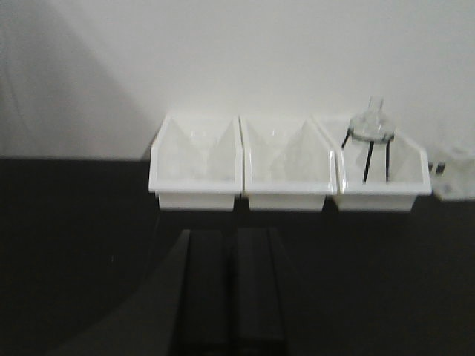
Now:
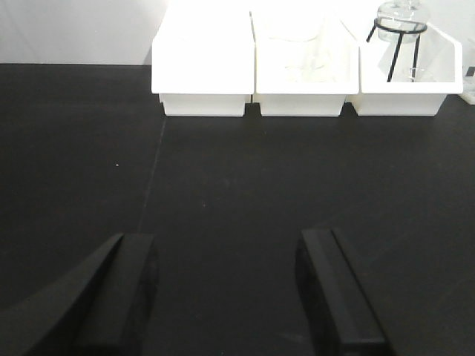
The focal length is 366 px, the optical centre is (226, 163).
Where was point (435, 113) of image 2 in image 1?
[409, 210]
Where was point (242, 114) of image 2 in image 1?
[231, 209]
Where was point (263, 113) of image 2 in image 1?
[251, 208]
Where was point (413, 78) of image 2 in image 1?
[387, 178]
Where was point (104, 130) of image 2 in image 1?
[101, 224]
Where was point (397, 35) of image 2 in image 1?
[368, 144]
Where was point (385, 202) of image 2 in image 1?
[366, 300]
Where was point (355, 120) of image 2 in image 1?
[336, 215]
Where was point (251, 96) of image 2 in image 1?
[240, 193]
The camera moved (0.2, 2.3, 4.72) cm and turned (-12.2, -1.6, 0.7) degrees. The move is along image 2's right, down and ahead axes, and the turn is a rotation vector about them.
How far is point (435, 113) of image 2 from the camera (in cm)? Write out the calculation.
Same point in image 1: (409, 210)
Lens distortion: small
With the camera's turn undone = (409, 210) rotated by (12.2, 1.6, -0.7) degrees = (421, 130)
Parallax in y = 130 - 113 = 17 px
Pixels from centre = 130 - 163 = -33 px
Depth = (focal length * move down - pixels from centre * move ahead) / parallax = (366 * 2.3 - (-33) * 4.72) / 17 = (841.8 - (-155.76)) / 17 = 997.56 / 17 = 58.7 cm
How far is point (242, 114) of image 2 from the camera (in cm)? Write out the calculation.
Same point in image 1: (231, 209)
Lens distortion: small
With the camera's turn undone = (231, 209) rotated by (12.2, 1.6, -0.7) degrees = (241, 131)
Parallax in y = 131 - 114 = 17 px
Pixels from centre = 131 - 163 = -32 px
Depth = (focal length * move down - pixels from centre * move ahead) / parallax = (366 * 2.3 - (-32) * 4.72) / 17 = (841.8 - (-151.04)) / 17 = 992.84 / 17 = 58.4 cm
